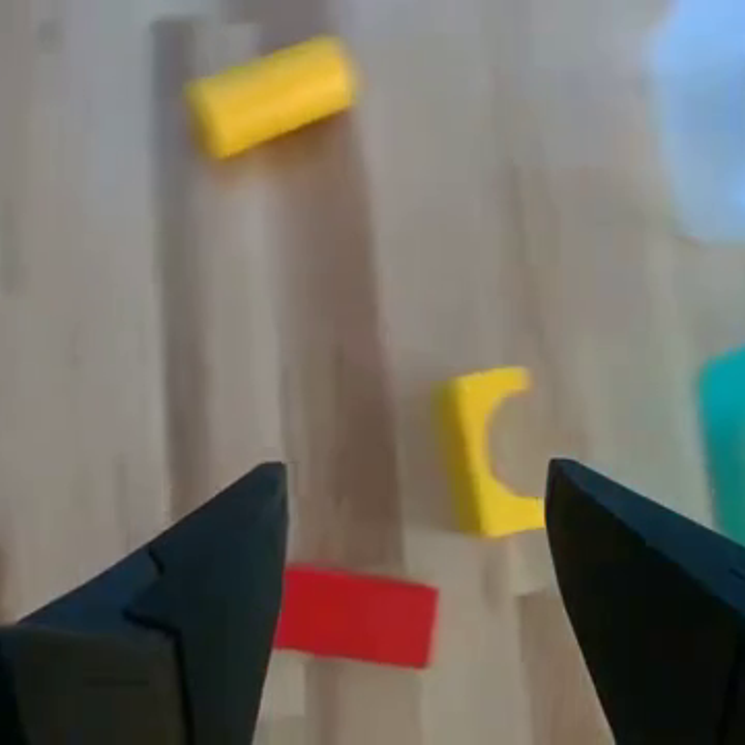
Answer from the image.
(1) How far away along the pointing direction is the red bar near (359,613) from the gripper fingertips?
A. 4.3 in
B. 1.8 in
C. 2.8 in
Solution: A. 4.3 in
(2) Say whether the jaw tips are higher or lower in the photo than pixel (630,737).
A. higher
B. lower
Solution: A. higher
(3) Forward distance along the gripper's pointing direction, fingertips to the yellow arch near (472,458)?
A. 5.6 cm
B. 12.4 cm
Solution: B. 12.4 cm
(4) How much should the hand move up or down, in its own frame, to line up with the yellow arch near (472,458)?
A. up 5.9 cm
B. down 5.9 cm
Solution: B. down 5.9 cm
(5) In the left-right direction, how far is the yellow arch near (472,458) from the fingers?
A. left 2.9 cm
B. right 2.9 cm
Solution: B. right 2.9 cm
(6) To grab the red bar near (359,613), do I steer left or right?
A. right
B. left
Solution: B. left
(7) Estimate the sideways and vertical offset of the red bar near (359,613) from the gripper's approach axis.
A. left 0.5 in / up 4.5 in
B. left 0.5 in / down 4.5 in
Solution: B. left 0.5 in / down 4.5 in
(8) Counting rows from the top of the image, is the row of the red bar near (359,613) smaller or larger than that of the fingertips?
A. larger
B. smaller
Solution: A. larger
